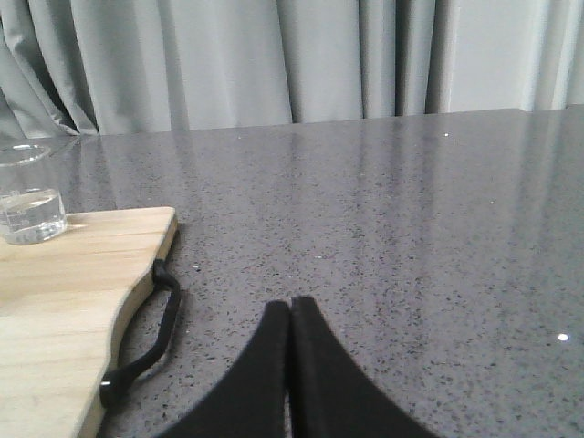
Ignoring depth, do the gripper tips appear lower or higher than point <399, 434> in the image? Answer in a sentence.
The gripper tips are higher in the image.

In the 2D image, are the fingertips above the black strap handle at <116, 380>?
Yes.

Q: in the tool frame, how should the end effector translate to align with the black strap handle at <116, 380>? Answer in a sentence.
You'd go 7.9 cm left and 7.1 cm down.

